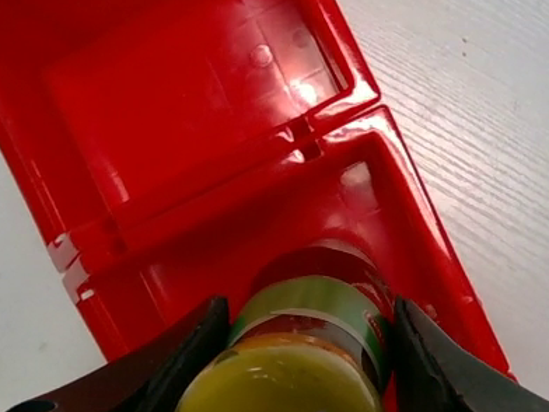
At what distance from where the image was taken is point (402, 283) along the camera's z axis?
0.288 m

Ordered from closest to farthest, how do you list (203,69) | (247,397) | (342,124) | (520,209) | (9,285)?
(247,397) < (342,124) < (520,209) < (203,69) < (9,285)

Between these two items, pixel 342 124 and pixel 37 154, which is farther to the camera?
pixel 37 154

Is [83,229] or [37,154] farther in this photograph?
[37,154]

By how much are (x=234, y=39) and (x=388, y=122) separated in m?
0.123

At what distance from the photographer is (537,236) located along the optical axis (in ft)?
0.919

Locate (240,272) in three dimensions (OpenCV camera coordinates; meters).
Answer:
(-0.018, 0.037, 0.304)

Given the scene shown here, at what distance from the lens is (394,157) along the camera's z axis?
215 mm

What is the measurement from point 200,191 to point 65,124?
0.128m

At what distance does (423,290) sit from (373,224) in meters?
0.044

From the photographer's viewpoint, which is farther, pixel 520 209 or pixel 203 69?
pixel 203 69

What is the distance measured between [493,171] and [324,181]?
0.297ft

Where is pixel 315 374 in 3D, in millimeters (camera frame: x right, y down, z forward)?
(6, 26, 81)

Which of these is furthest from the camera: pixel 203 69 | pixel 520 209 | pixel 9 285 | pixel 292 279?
pixel 9 285

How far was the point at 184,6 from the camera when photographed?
307 millimetres

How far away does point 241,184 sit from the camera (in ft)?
0.738

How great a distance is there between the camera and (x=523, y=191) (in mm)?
281

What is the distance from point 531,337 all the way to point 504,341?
0.015 meters

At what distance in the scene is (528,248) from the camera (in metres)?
0.281

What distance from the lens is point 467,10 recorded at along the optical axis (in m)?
0.285

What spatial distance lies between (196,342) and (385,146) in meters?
0.132

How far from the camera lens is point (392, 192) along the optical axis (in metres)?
0.219

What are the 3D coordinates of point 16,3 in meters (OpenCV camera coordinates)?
(-0.110, -0.087, 0.256)
